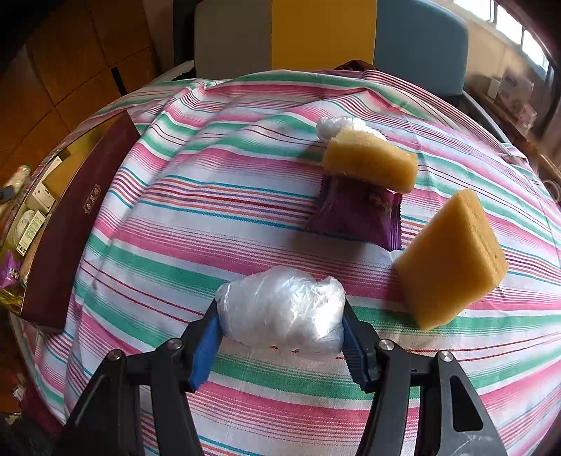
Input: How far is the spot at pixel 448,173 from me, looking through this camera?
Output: From the lens, the spot at pixel 448,173 is about 17.6 cm away.
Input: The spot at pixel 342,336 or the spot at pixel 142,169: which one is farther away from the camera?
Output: In this photo, of the spot at pixel 342,336 and the spot at pixel 142,169, the more distant one is the spot at pixel 142,169.
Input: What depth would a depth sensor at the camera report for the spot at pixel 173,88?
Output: In camera coordinates, the spot at pixel 173,88 has a depth of 32.8 cm.
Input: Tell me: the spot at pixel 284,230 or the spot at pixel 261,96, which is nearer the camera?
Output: Out of the spot at pixel 284,230 and the spot at pixel 261,96, closest to the camera is the spot at pixel 284,230.
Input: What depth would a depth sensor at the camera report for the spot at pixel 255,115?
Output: From the viewpoint of this photo, the spot at pixel 255,115 is 22.7 cm away.
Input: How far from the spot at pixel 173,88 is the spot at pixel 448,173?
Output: The spot at pixel 448,173 and the spot at pixel 173,88 sit about 51.0 cm from each other.
